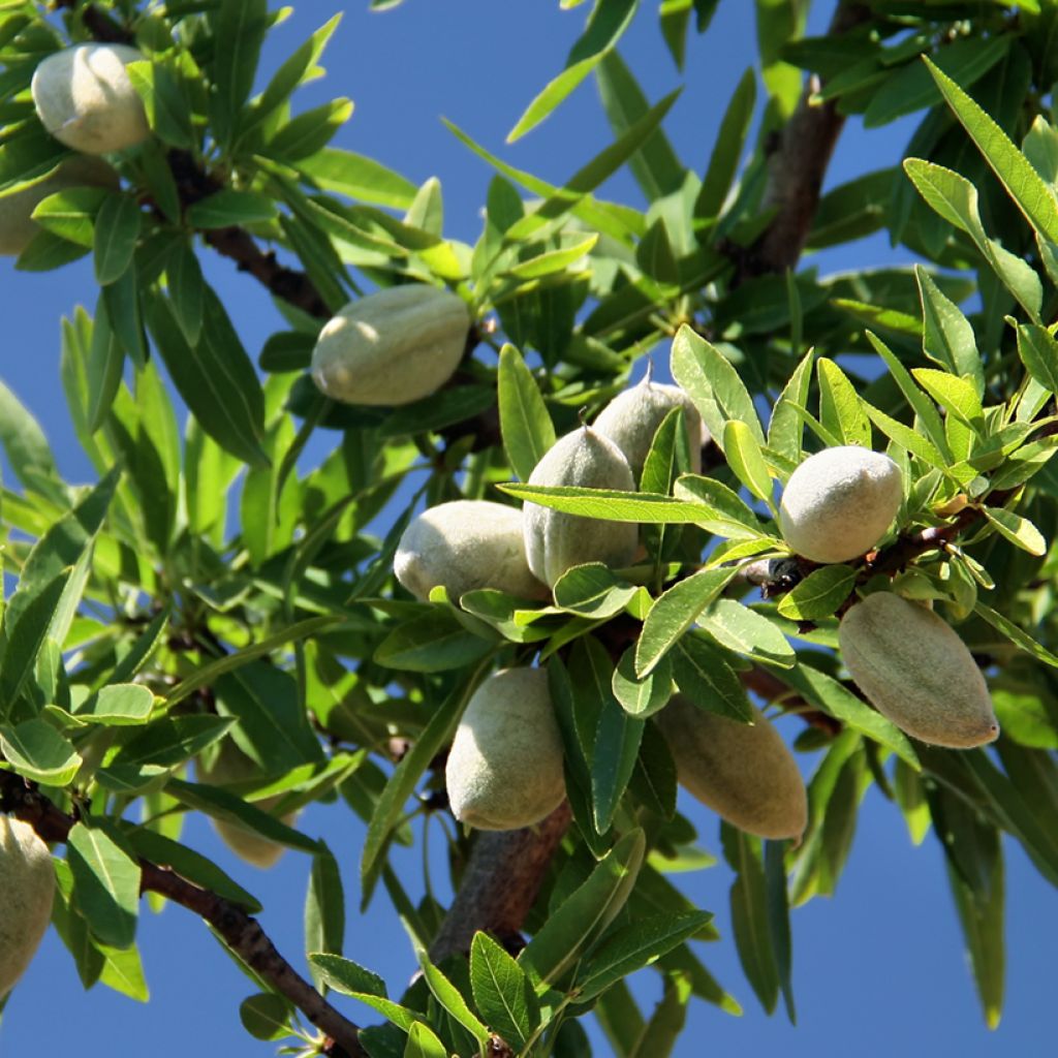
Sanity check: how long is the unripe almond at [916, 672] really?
38 mm.
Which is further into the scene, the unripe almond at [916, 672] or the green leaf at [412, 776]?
The green leaf.
